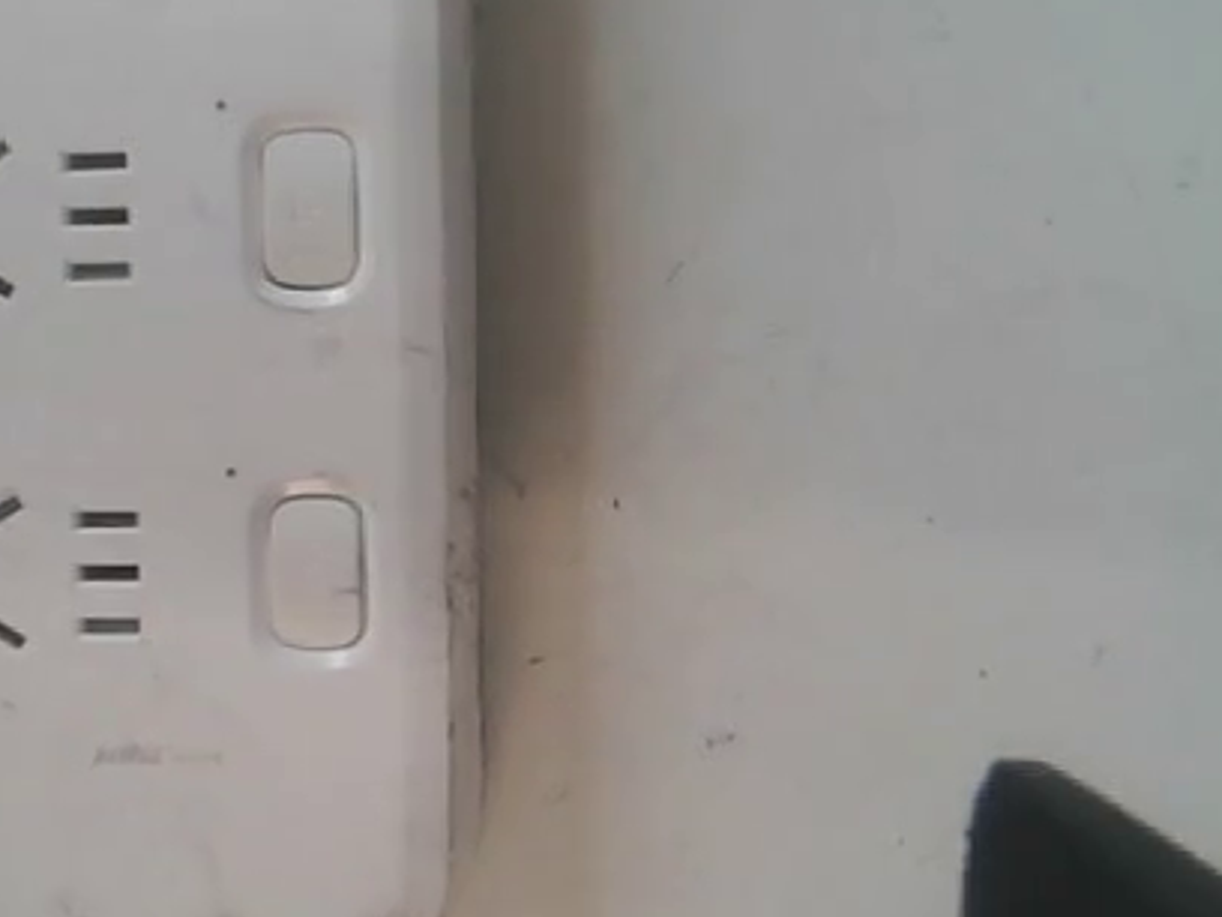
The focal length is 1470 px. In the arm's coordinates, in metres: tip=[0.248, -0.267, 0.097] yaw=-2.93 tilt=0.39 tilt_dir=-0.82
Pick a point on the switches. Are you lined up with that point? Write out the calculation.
Switches: at (312, 570)
Spot straight below the gripper: (552, 703)
Error right in the picture ≈ -0.022 m
Error up in the picture ≈ 0.019 m
Picture right, in the arm's axes = (cos(yaw), sin(yaw)) = (cos(-2.93), sin(-2.93)) = (-0.978, -0.210)
Picture up, in the arm's axes = (-sin(yaw), cos(yaw)) = (0.210, -0.978)
Move = error right * picture right + error up * picture up = -0.022 * (-0.978, -0.210) + 0.019 * (0.210, -0.978) = (0.026, -0.014) m
New position = tip + move = (0.248, -0.267) + (0.026, -0.014) = (0.274, -0.281) m
Length of the move = sqrt(0.026^2 + (-0.014)^2) = 0.030 m
Lined up (within 0.02 m)? 0.030 >= 0.02, so no
